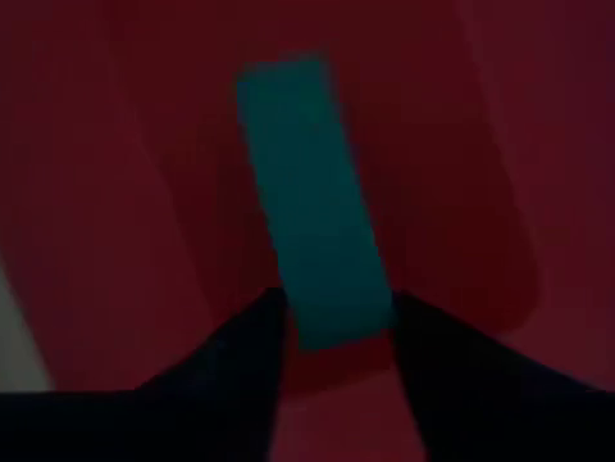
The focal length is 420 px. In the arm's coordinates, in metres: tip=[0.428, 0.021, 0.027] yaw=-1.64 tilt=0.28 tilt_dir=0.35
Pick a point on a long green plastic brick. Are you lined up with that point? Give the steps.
Long green plastic brick: at (315, 207)
Spot straight below the gripper: (343, 305)
Error right in the picture ≈ -0.007 m
Error up in the picture ≈ 0.027 m
Picture right, in the arm's axes = (cos(yaw), sin(yaw)) = (cos(-1.64), sin(-1.64)) = (-0.069, -0.998)
Picture up, in the arm's axes = (-sin(yaw), cos(yaw)) = (0.998, -0.069)
Move = error right * picture right + error up * picture up = -0.007 * (-0.069, -0.998) + 0.027 * (0.998, -0.069) = (0.027, 0.005) m
Target = tip + move = (0.428, 0.021) + (0.027, 0.005) = (0.455, 0.026) m
Distance to move = sqrt(0.027^2 + 0.005^2) = 0.027 m
Lined up (within 0.02 m)? 0.027 >= 0.02, so no
